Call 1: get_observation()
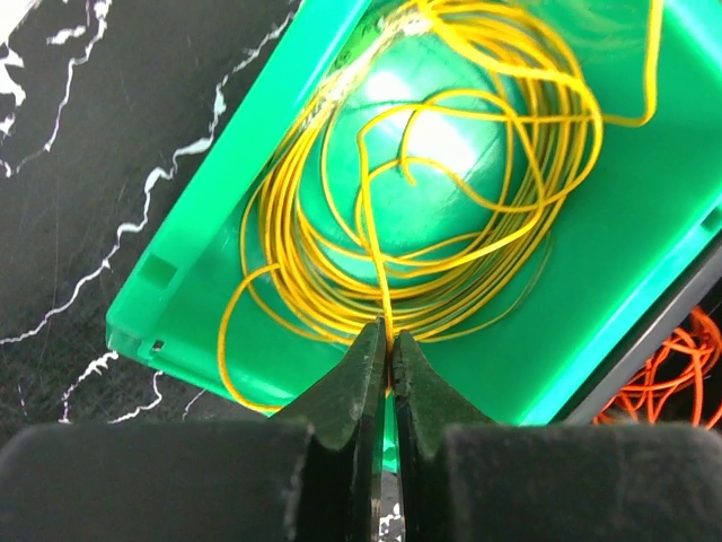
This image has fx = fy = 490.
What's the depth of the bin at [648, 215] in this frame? 13.8 centimeters
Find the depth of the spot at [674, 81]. 12.3 centimeters
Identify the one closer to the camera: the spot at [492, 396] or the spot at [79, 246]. the spot at [492, 396]
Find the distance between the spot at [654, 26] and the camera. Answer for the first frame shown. 11.1 centimeters
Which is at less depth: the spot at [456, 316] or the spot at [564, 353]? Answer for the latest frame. the spot at [564, 353]
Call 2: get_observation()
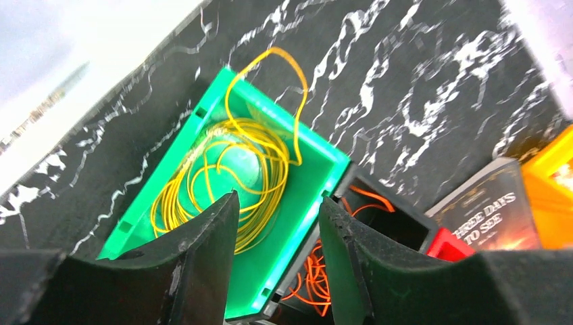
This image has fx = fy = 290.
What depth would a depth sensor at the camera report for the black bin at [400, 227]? 29.7 centimeters
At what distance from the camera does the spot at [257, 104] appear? 20.4 centimeters
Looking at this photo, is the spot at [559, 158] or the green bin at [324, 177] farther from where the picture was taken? the spot at [559, 158]
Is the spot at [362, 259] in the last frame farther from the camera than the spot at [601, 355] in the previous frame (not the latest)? nope
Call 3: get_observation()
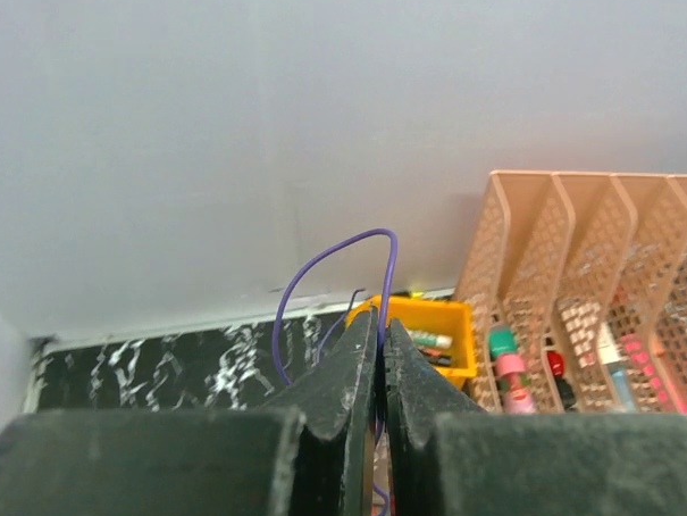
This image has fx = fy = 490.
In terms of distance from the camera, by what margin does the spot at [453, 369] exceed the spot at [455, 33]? 11.9 centimeters
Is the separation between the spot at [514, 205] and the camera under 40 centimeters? nope
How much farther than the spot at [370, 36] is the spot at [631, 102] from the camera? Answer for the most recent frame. 10.9 centimeters
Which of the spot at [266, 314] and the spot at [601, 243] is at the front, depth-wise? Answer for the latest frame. the spot at [601, 243]
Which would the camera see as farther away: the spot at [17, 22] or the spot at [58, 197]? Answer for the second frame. the spot at [58, 197]
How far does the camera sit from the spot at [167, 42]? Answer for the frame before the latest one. 25.5 centimeters
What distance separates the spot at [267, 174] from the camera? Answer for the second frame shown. 29.0 centimeters
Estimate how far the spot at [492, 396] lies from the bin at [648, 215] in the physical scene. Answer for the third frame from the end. 7.3 centimeters
